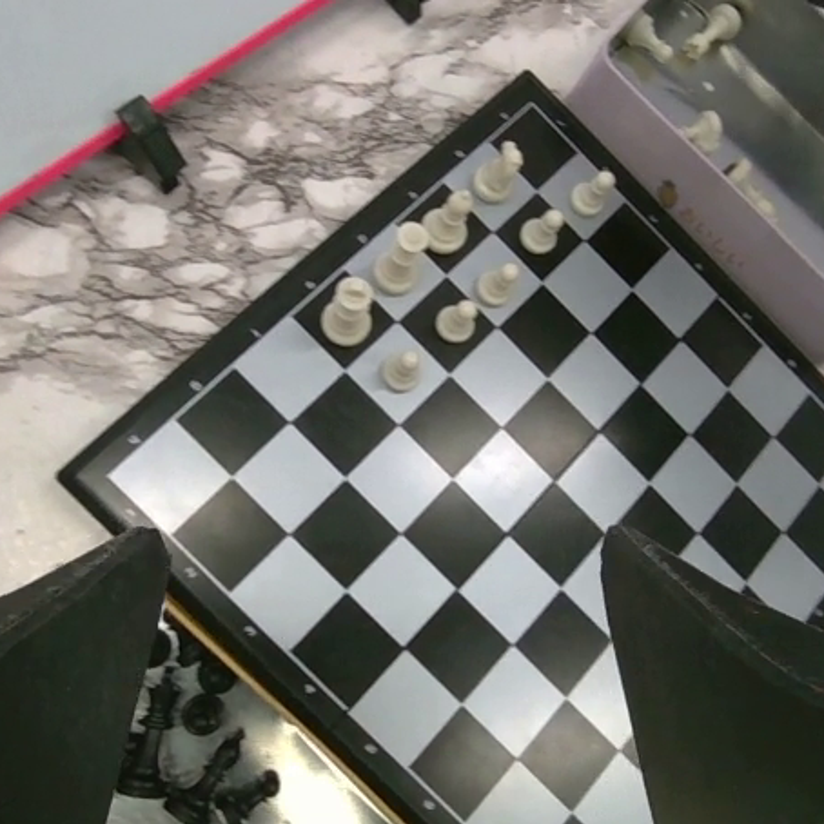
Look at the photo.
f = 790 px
Question: how far in front of the tool tip is the board at column 382, row 518, along the approach
Reply in plain English.
Answer: Around 10.1 centimeters forward.

Question: how far in front of the tool tip is the cream-white pawn at column 398, row 264, along the approach
Reply in plain English.
Answer: Around 17.4 centimeters forward.

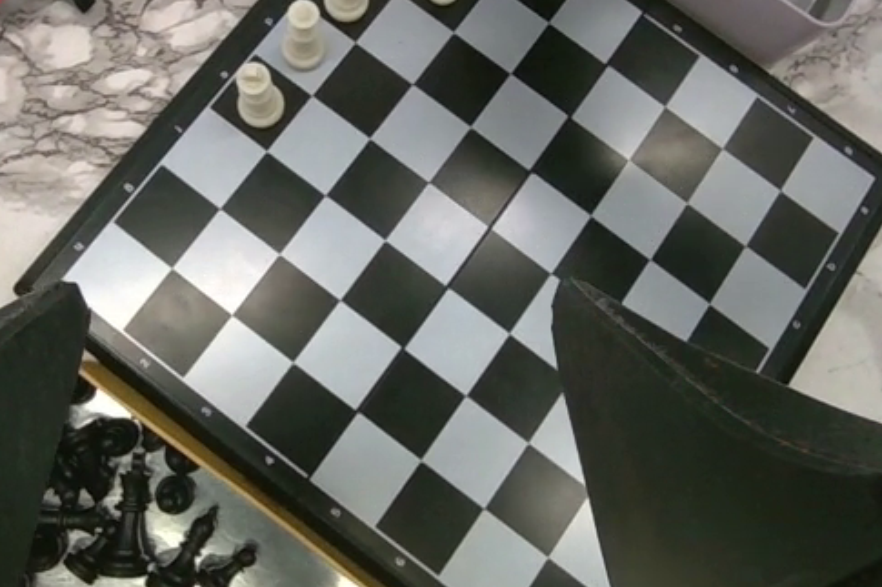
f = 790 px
Question: how far in front of the tool tip is the board at column 526, row 139, along the approach
Reply in plain English.
Answer: Around 16.1 centimeters forward.

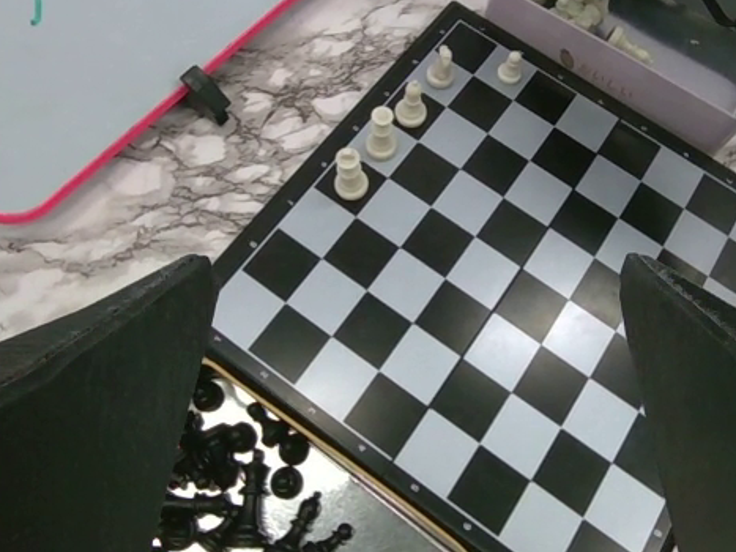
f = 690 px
Question: how far in front of the tool tip is the board at column 421, row 324, along the approach
Reply in plain English.
Answer: Around 10.2 centimeters forward.

